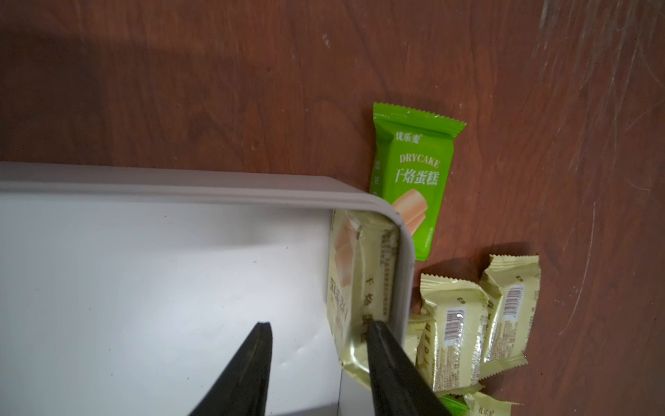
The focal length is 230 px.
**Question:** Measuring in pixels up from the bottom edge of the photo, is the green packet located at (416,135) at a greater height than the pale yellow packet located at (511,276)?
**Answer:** yes

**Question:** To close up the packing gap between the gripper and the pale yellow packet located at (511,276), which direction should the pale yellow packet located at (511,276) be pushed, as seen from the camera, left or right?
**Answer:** left

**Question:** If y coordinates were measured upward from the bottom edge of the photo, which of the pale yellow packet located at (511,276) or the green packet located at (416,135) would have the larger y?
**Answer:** the green packet

